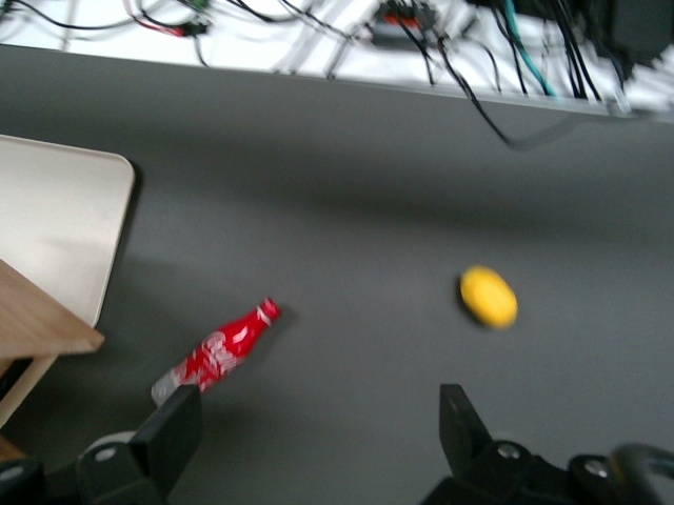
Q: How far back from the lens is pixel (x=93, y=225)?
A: 0.591 m
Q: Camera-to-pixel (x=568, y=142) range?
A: 0.586 m
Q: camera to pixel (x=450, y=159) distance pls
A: 0.588 m
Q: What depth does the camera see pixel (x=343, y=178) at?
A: 0.589 m
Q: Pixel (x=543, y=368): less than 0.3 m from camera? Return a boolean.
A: false
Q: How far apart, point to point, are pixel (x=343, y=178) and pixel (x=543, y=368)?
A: 0.381 m
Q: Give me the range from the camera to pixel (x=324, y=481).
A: 0.532 m
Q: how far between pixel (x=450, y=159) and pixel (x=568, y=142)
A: 0.174 m
